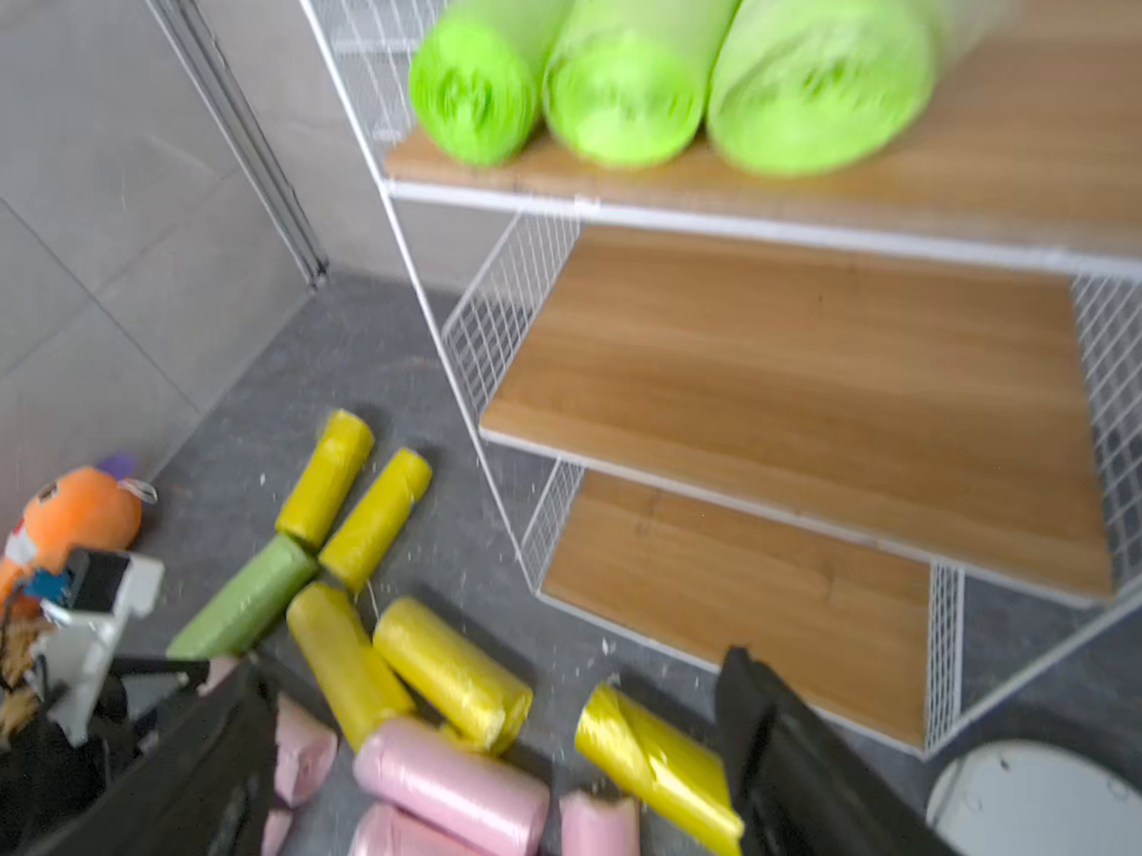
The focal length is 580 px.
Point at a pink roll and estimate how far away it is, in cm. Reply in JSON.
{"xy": [461, 791], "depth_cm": 41.3}
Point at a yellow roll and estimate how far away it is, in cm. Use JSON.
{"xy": [652, 758], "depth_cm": 40.0}
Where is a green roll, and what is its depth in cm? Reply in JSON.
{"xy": [478, 65], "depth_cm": 19.1}
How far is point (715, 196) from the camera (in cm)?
18.4
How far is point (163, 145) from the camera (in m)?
0.75
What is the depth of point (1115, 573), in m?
0.23
